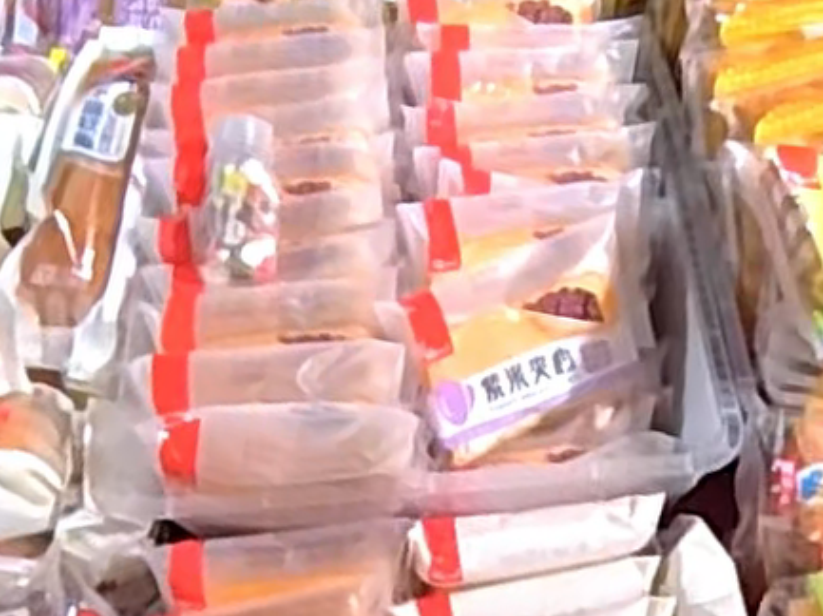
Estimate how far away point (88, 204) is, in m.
0.674
